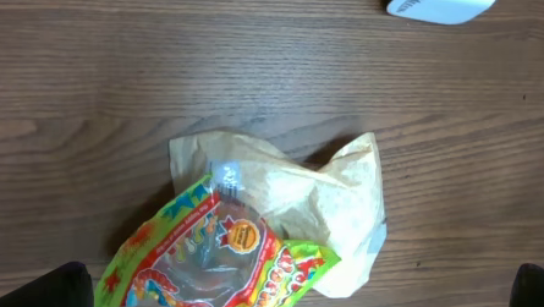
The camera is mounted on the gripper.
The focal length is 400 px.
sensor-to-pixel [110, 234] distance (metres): 0.348
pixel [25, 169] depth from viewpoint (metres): 0.332
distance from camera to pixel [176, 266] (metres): 0.297
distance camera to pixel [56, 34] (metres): 0.329
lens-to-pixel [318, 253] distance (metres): 0.328
